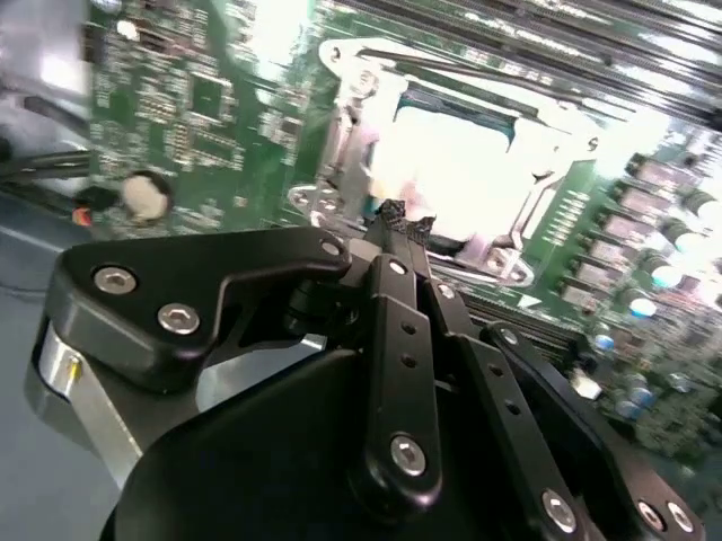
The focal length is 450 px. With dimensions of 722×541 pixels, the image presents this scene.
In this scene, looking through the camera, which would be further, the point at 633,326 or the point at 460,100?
the point at 633,326

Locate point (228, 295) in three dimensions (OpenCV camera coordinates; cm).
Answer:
(-2.5, 0.5, 8.7)

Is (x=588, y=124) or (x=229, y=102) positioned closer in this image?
(x=588, y=124)

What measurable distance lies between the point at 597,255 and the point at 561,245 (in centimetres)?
1.3

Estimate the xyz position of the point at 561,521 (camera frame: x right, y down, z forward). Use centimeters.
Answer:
(2.8, 3.6, 6.2)

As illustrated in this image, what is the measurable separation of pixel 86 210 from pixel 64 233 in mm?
49

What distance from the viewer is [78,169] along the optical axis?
0.210 metres

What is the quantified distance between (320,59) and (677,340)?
0.178m

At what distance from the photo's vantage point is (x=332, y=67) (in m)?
0.156

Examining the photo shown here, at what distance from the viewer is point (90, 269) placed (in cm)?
7.2

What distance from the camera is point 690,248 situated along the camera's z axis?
0.507 feet

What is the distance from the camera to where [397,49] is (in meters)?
0.149

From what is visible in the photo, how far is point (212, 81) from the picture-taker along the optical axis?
16.9cm

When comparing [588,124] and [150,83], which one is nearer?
[588,124]

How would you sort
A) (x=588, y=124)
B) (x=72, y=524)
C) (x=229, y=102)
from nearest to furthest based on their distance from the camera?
1. (x=72, y=524)
2. (x=588, y=124)
3. (x=229, y=102)

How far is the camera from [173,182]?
0.631 feet

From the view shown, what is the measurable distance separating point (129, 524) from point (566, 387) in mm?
95

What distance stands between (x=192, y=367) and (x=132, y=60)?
0.501ft

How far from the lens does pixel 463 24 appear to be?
5.60 inches

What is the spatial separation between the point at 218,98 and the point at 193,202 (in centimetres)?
4.7

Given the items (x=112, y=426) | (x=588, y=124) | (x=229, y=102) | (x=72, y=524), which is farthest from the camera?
(x=229, y=102)

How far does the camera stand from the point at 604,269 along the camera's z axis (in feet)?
0.546

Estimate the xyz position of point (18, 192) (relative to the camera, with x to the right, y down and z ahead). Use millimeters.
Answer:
(-177, -40, 230)
